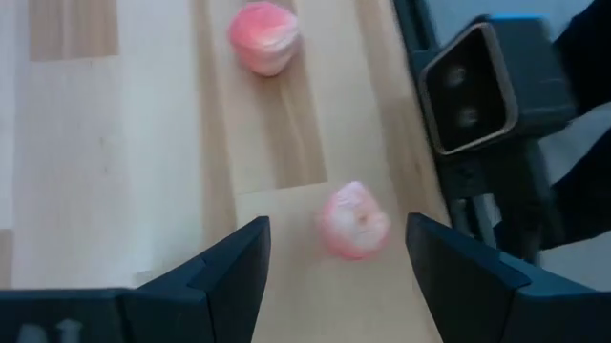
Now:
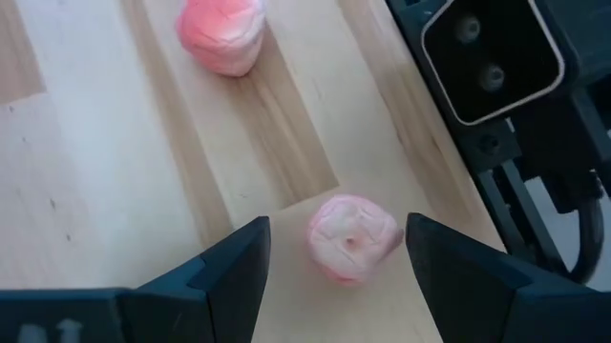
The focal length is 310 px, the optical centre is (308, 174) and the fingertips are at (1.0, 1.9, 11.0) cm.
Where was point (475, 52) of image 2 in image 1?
[460, 95]
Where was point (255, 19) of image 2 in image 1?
[289, 34]
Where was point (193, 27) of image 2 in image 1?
[240, 30]
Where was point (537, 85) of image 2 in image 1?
[496, 127]
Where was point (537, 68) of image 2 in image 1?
[498, 114]
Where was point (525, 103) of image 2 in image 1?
[486, 140]
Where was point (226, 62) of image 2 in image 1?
[259, 62]
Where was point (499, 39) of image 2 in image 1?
[477, 87]
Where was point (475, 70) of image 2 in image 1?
[456, 110]
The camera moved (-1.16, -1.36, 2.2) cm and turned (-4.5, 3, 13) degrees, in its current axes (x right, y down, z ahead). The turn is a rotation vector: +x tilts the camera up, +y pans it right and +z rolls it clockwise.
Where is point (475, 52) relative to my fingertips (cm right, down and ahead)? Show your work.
In image 1: (460, 95)
Lens distortion: small
Without the rotation = (460, 95) rotated by (4.5, -3, -13) degrees = (420, 40)
Shift in x = 420 - 475 = -55 px
Pixels from centre = 420 - 308 = 112 px
Depth = (focal length · move right - pixels from centre · move ahead) / shift = (310 · (-1.16) - 112 · 2.2) / (-55) = (-359.6 - 246.4) / (-55) = -606 / (-55) = 11.0 cm
Right of the camera = (x - centre x) · depth / focal length = (475 - 308) · 11.0 / 310 = 5.9 cm
Down from the camera = (y - centre y) · depth / focal length = (52 - 174) · 11.0 / 310 = -4.3 cm
From the fingertips = (right, down, depth) - fingertips = (5.9, -4.3, 11.0) - (1.0, 1.9, 11.0) = (4.9, -6.2, 0.0) cm
Between the fingers? no
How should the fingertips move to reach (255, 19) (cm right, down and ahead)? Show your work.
In image 1: (289, 34)
Lens distortion: small
Without the rotation = (289, 34) rotated by (4.5, -3, -13) degrees = (236, 13)
Shift in x = 236 - 255 = -19 px
Pixels from centre = 236 - 308 = -72 px
Depth = (focal length · move right - pixels from centre · move ahead) / shift = (310 · (-1.16) - (-72) · 2.2) / (-19) = (-359.6 - (-158.4)) / (-19) = -201.2 / (-19) = 10.6 cm
Right of the camera = (x - centre x) · depth / focal length = (255 - 308) · 10.6 / 310 = -1.8 cm
Down from the camera = (y - centre y) · depth / focal length = (19 - 174) · 10.6 / 310 = -5.3 cm
From the fingertips = (right, down, depth) - fingertips = (-1.8, -5.3, 10.6) - (1.0, 1.9, 11.0) = (-2.8, -7.2, -0.4) cm
Between the fingers? no
